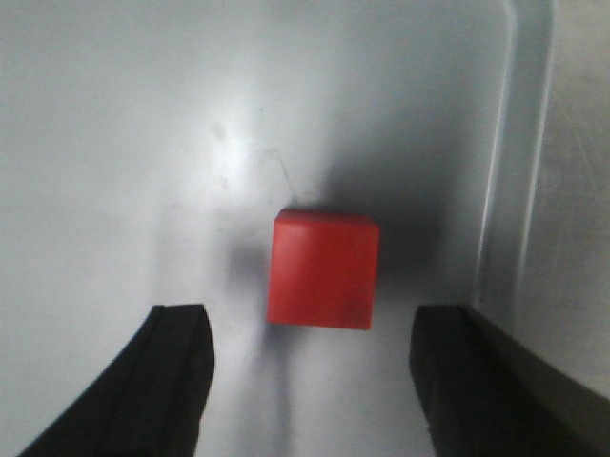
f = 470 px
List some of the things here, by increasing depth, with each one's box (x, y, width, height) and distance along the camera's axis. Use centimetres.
red cube: [267, 209, 112, 120]; 15.3 cm
gray plastic tray: [0, 0, 553, 457]; 18.6 cm

